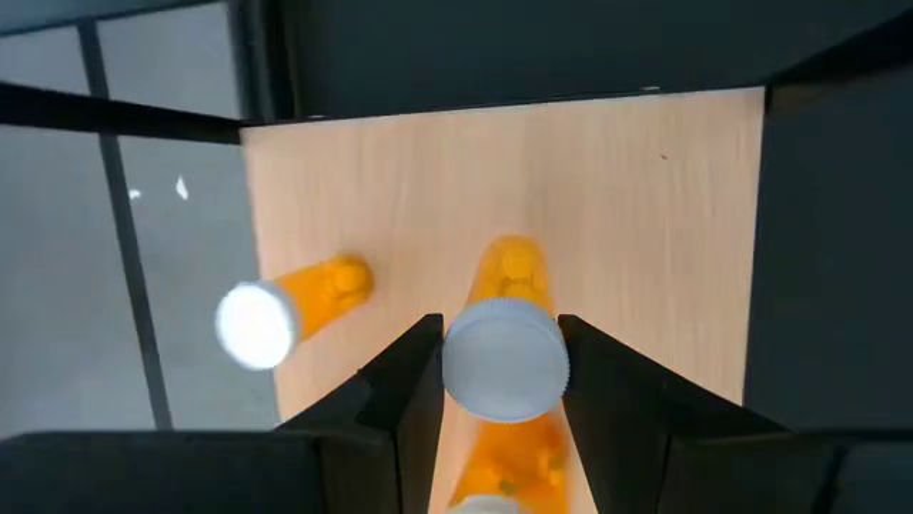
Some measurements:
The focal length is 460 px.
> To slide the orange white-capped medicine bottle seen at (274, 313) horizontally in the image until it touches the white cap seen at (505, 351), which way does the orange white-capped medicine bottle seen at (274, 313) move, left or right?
right
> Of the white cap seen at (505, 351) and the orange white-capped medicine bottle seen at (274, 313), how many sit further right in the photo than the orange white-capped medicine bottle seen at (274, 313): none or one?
one
